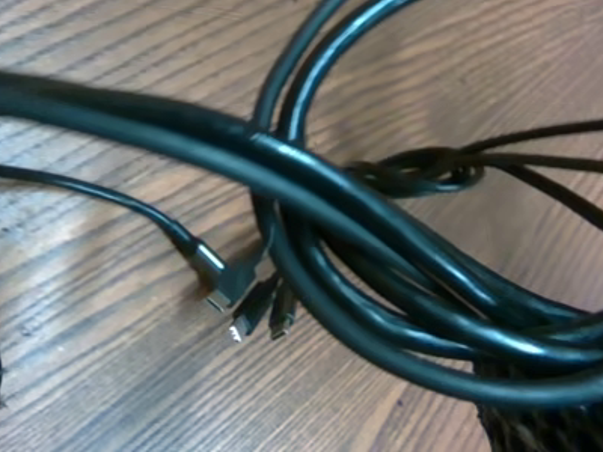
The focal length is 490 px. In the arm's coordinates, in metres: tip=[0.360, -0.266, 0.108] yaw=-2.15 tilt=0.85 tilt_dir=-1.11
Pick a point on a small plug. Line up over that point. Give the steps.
Small plug: pixel (250, 311)
Where the gripper would land: (94, 327)
Error right in the picture ≈ 0.069 m
Error up in the picture ≈ 0.007 m
Picture right, in the arm's axes = (cos(yaw), sin(yaw)) = (cos(-2.15), sin(-2.15)) = (-0.547, -0.837)
Picture up, in the arm's axes = (-sin(yaw), cos(yaw)) = (0.837, -0.547)
Move = error right * picture right + error up * picture up = 0.069 * (-0.547, -0.837) + 0.007 * (0.837, -0.547) = (-0.032, -0.062) m
New position = tip + move = (0.360, -0.266) + (-0.032, -0.062) = (0.328, -0.328) m
Distance to move = sqrt((-0.032)^2 + (-0.062)^2) = 0.070 m
Lined up already (within 0.02 m)? 0.070 >= 0.02, so no
